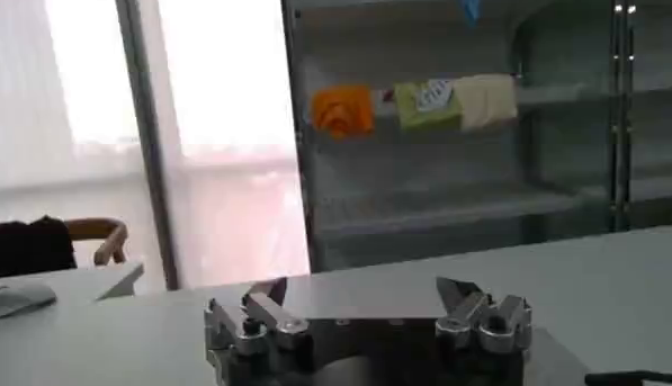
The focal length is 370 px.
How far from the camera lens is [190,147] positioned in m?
1.70

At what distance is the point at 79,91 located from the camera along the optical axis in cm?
165.9

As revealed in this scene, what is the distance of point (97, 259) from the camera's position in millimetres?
1212

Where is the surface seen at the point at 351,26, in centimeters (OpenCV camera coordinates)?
(5.9, -61.0, 135.7)

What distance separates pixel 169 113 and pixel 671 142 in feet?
7.35

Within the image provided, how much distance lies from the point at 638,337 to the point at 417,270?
293 mm

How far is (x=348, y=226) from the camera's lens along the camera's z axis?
1.17 m

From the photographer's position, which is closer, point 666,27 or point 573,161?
point 573,161

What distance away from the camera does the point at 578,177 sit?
127.2 centimetres

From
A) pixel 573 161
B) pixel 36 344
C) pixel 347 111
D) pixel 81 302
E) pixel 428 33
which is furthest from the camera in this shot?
pixel 428 33

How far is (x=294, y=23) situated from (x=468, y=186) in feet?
3.01

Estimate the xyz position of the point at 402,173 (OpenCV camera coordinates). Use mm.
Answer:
(277, -79, 1542)

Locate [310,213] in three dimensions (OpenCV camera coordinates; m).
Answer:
(-0.101, 0.080, 1.473)

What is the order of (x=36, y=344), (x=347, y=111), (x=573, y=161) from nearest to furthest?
(x=36, y=344)
(x=347, y=111)
(x=573, y=161)

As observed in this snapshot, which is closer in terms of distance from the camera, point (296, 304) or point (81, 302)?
point (296, 304)

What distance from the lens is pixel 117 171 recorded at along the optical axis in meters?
1.72

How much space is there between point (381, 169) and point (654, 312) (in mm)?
1157

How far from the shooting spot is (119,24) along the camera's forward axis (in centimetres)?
161.7

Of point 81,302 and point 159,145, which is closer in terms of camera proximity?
point 81,302

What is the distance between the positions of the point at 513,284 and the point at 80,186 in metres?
1.88

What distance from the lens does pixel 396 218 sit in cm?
119.1

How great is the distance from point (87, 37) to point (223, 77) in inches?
24.28

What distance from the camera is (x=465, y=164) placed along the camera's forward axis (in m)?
1.56
